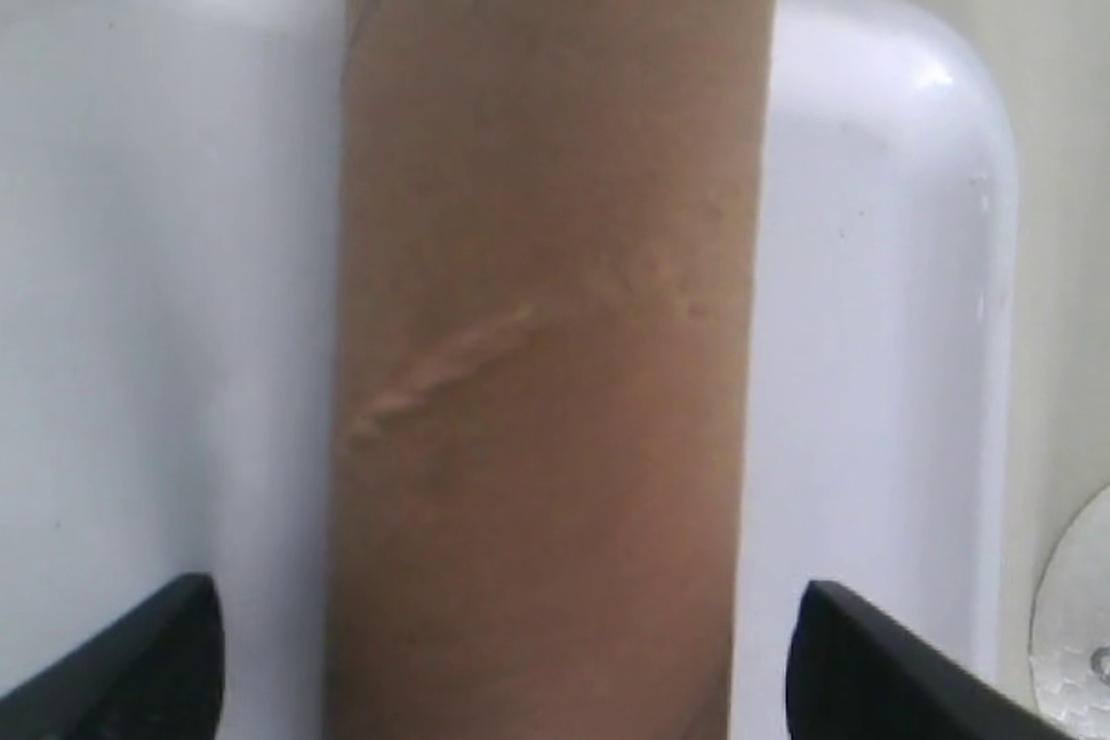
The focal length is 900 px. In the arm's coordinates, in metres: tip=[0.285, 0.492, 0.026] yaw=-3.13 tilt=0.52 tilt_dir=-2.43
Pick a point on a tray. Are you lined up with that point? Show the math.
Tray: at (123, 275)
Going straight down, the gripper lands at: (517, 642)
Gap right in the image: about -0.048 m
Gap up in the image: about 0.048 m
Image right, in the arm's axes = (cos(yaw), sin(yaw)) = (cos(-3.13), sin(-3.13)) = (-1.000, -0.012)
Image up, in the arm's axes = (-sin(yaw), cos(yaw)) = (0.012, -1.000)
Move = gap right * image right + gap up * image up = -0.048 * (-1.000, -0.012) + 0.048 * (0.012, -1.000) = (0.049, -0.047) m
New position = tip + move = (0.285, 0.492) + (0.049, -0.047) = (0.334, 0.445) m
Distance to move = sqrt(0.049^2 + (-0.047)^2) = 0.068 m
Lined up (within 0.02 m)? 0.068 >= 0.02, so no
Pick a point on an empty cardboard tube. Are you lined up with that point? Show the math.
Empty cardboard tube: at (543, 367)
Going straight down, the gripper lands at: (517, 642)
Gap right in the image: about -0.011 m (as if seen from straight overhead; perspective puts the point's pixel right of the landing spot)
Gap up in the image: about 0.036 m
Image right, in the arm's axes = (cos(yaw), sin(yaw)) = (cos(-3.13), sin(-3.13)) = (-1.000, -0.012)
Image up, in the arm's axes = (-sin(yaw), cos(yaw)) = (0.012, -1.000)
Move = gap right * image right + gap up * image up = -0.011 * (-1.000, -0.012) + 0.036 * (0.012, -1.000) = (0.011, -0.036) m
New position = tip + move = (0.285, 0.492) + (0.011, -0.036) = (0.296, 0.456) m
Distance to move = sqrt(0.011^2 + (-0.036)^2) = 0.038 m
Lined up (within 0.02 m)? 0.038 >= 0.02, so no
